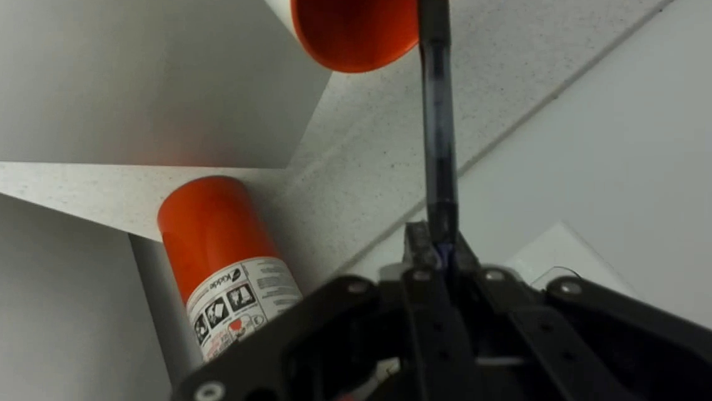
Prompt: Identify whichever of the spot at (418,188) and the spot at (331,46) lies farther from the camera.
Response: The spot at (418,188)

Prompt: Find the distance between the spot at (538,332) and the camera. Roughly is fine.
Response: 10 centimeters

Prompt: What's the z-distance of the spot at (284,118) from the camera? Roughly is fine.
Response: 35 centimeters

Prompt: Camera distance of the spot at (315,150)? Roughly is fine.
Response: 39 centimeters

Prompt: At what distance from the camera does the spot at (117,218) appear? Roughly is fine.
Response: 36 centimeters

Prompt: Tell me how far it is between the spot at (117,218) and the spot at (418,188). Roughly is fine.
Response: 24 centimeters

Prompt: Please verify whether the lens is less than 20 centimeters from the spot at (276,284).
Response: No

